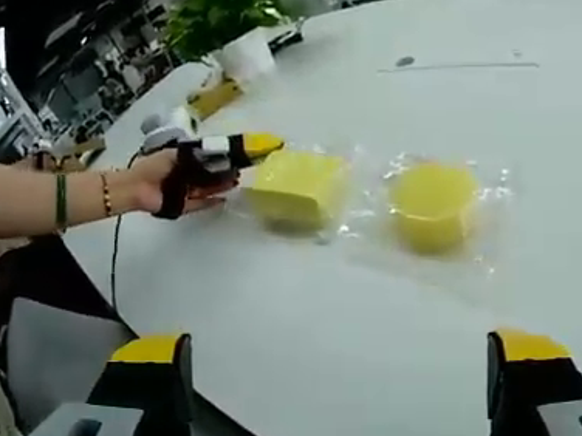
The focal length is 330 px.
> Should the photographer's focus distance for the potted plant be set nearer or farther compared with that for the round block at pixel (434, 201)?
Farther
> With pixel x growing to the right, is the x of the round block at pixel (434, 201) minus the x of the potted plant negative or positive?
Positive
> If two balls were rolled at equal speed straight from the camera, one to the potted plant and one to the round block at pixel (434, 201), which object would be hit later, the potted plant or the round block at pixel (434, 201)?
The potted plant
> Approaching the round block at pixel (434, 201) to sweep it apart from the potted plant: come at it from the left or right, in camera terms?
Left
